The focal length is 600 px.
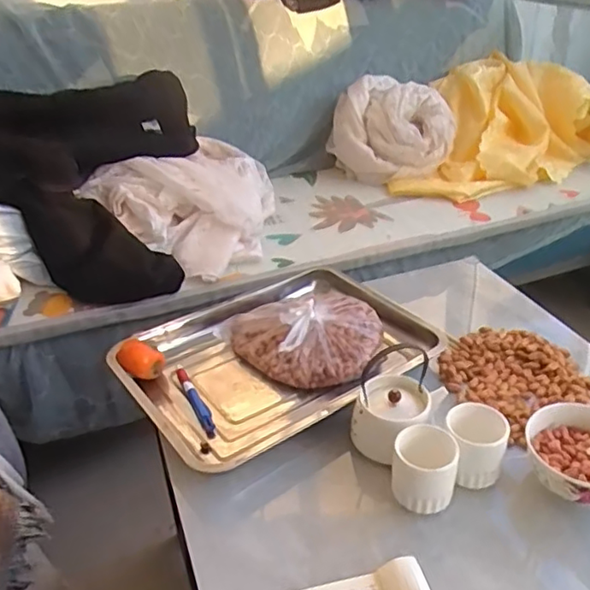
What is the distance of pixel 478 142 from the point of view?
60.37 inches

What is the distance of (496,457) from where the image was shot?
24.08 inches

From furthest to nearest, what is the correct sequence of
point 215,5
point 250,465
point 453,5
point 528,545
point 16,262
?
point 453,5, point 215,5, point 16,262, point 250,465, point 528,545

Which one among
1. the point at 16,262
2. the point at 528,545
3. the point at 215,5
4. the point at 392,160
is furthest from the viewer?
the point at 392,160

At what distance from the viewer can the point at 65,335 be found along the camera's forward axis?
1058 mm

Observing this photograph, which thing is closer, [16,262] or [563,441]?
[563,441]

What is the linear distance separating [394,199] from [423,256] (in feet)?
0.67

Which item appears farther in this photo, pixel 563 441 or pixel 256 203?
pixel 256 203

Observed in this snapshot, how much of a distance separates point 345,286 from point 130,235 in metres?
0.48

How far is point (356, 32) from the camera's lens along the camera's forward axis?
5.493ft

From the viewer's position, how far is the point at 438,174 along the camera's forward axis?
1.52m

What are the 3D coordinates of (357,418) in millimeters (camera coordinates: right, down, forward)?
(71, 139, 674)

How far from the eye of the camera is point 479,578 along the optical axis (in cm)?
55.7

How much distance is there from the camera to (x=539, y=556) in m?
0.58

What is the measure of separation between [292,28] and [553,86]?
2.358ft

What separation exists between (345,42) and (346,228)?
63.4cm

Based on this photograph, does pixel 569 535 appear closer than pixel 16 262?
Yes

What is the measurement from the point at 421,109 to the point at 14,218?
1.00 m

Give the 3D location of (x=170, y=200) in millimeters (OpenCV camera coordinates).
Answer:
(-251, -190, 1204)

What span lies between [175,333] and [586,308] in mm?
1302

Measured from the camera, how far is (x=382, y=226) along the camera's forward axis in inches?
51.99

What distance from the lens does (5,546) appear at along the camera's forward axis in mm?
733

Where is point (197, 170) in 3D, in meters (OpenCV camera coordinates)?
(-0.211, -0.270, 1.299)
